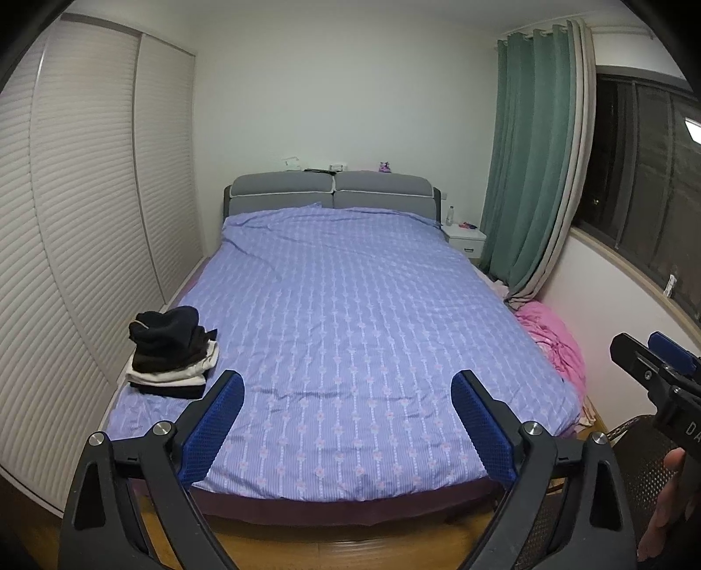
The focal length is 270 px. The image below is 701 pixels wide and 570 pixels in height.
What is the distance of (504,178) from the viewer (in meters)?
1.938

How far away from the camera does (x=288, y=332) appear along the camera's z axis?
1002 mm

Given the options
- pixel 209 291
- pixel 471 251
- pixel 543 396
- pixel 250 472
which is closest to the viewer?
pixel 250 472

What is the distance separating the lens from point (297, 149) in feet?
6.984

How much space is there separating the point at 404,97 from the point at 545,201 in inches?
59.09

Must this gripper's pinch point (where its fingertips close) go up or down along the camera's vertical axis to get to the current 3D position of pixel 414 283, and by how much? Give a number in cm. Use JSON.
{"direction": "up", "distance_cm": 11.3}

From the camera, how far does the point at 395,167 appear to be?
2.262 metres

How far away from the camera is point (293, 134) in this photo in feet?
6.731

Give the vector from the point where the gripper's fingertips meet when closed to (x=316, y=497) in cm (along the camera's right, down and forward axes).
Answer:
(-7.5, 46.7, 40.9)

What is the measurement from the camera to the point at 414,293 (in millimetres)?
1276

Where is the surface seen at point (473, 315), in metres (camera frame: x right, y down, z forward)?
(0.596, 0.079, 1.162)

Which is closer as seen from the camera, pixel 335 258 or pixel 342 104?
pixel 335 258

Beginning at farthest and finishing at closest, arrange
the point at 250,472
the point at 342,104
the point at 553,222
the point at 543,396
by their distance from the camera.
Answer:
the point at 342,104
the point at 553,222
the point at 543,396
the point at 250,472

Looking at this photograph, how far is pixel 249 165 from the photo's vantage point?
2159 mm

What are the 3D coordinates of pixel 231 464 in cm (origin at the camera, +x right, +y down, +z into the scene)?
(-30.2, 44.0, 56.9)

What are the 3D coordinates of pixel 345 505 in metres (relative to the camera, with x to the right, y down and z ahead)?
(-0.001, 0.550, 0.560)

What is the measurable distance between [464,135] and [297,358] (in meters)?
2.471

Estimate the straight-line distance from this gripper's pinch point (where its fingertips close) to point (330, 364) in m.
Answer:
0.777

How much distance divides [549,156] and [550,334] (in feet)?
4.172

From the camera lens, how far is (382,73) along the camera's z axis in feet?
5.775

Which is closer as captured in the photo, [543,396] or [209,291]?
[543,396]

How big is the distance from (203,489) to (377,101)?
2745 millimetres

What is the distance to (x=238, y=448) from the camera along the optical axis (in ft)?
2.004

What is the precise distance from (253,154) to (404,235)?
154.6 centimetres

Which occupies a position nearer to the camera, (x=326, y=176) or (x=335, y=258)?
(x=335, y=258)

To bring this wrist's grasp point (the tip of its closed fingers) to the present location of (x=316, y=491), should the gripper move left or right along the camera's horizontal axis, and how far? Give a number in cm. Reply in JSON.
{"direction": "left", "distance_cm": 7.3}

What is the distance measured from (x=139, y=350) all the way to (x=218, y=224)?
2070 millimetres
